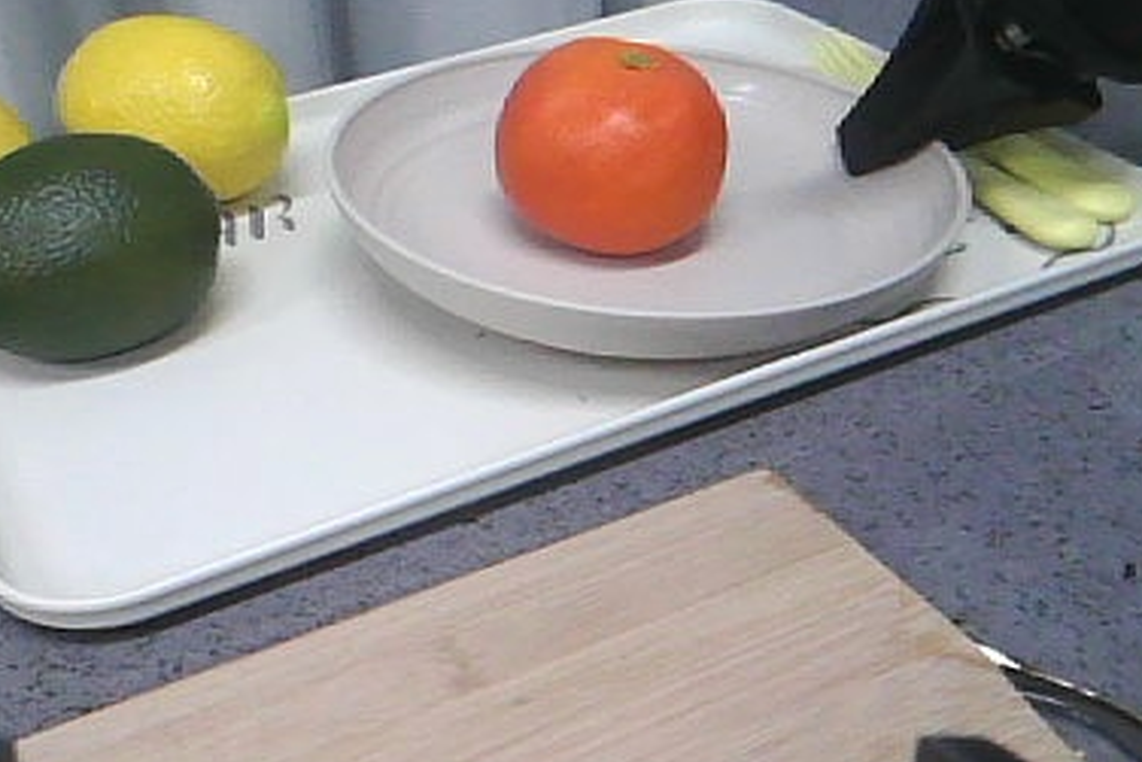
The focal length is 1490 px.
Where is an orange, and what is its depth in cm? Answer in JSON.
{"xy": [608, 125], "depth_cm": 43.5}
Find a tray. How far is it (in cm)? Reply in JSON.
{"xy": [329, 414], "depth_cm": 42.5}
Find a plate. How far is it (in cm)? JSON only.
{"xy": [809, 253], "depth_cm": 47.6}
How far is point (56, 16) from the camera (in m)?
0.59
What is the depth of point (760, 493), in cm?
35.9
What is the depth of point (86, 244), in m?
0.42
